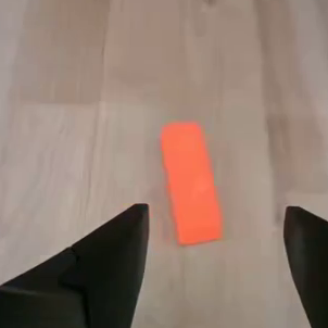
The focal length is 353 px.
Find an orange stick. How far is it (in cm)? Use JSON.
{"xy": [192, 181], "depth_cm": 17.5}
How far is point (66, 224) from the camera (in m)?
0.164
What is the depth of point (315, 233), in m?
0.085
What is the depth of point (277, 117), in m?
0.204
